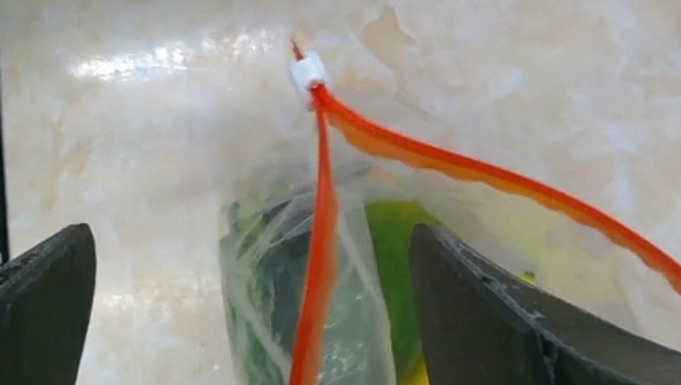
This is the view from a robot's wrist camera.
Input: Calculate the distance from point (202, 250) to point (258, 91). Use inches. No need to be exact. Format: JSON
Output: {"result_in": 4}
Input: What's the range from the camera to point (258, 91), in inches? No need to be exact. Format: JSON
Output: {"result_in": 16}
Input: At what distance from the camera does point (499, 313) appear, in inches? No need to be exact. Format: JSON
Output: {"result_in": 4}
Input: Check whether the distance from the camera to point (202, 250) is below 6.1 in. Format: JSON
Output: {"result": false}
